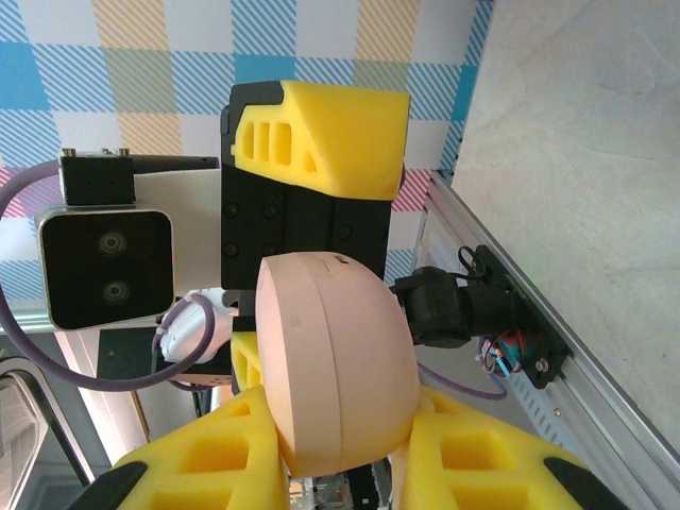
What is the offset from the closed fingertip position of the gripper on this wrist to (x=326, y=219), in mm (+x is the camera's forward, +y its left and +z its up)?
(76, 5, 50)

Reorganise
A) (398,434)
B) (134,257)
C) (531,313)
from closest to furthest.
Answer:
(398,434)
(134,257)
(531,313)

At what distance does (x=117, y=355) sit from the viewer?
89.9 cm

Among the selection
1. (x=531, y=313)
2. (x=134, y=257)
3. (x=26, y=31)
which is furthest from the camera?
(x=26, y=31)

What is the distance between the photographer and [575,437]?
41.5cm

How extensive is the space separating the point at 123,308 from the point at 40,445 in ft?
13.737

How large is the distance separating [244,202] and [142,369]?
2.969 feet

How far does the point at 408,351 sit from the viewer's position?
0.260ft

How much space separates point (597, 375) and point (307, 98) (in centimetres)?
41.1

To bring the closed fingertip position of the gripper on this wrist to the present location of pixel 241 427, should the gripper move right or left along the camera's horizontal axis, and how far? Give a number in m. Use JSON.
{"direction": "left", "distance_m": 0.018}

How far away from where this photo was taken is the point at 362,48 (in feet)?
2.005

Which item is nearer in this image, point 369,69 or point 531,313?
point 531,313

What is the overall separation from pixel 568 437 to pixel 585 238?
0.669ft

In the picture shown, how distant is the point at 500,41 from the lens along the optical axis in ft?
1.718

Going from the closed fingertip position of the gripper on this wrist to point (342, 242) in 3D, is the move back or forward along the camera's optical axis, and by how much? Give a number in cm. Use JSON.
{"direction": "forward", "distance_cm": 7.8}

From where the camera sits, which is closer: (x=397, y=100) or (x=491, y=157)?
(x=397, y=100)

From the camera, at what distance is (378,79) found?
64.0 cm

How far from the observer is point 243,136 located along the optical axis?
13.0cm

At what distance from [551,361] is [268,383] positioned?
0.438m

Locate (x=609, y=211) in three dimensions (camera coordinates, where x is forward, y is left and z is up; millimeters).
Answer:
(368, -244, 40)

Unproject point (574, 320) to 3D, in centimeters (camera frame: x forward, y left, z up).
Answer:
(41.4, -23.9, -6.4)

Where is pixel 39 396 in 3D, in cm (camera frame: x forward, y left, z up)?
(329.4, 235.3, -111.9)

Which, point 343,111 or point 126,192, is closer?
point 343,111

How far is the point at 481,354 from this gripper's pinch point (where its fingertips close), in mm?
539

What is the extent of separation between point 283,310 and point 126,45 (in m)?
0.633

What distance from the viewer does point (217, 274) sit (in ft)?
0.583

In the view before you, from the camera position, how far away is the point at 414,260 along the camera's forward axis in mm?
837
